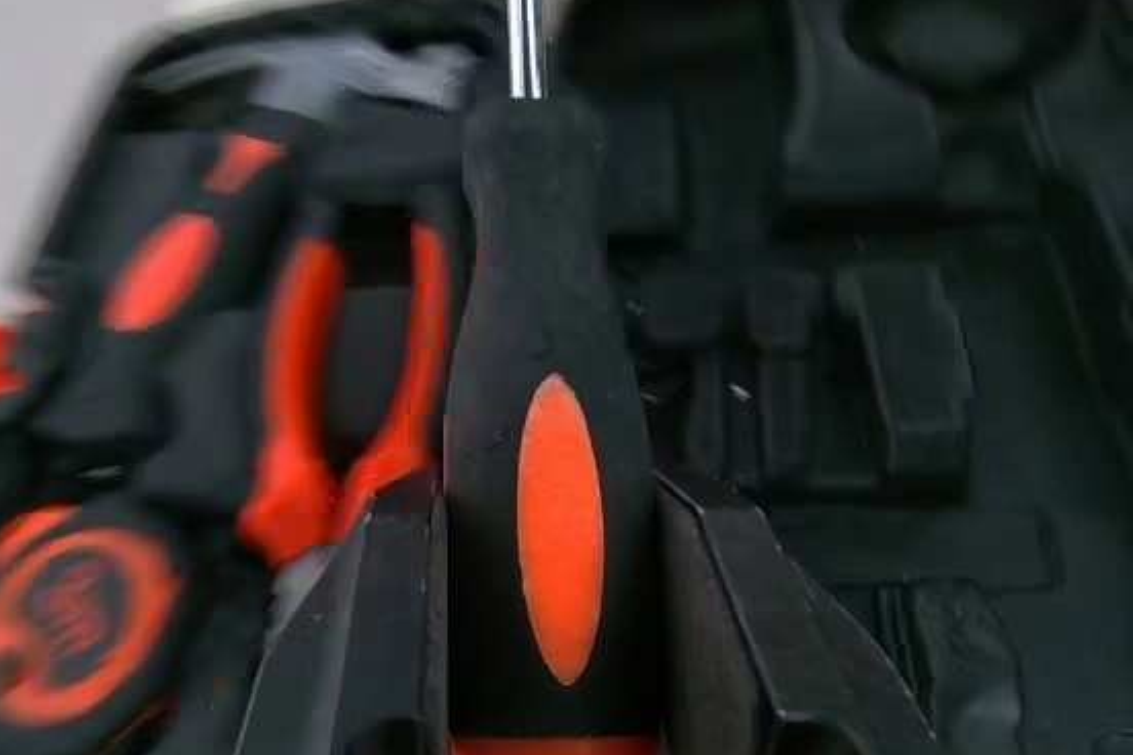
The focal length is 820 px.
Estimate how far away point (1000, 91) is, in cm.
19.5
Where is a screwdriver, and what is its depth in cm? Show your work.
Position in the image: (547, 442)
Edges: (448, 397), (639, 394)
Apparent size = √((639 − 448)² + (397 − 394)²) = 191 px
True size ≈ 2.1 cm
Depth = focal length × true size ÷ apparent size = 820 × 2.1 ÷ 191 = 9.0 cm
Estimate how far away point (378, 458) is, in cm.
17.3
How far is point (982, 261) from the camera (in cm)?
18.4
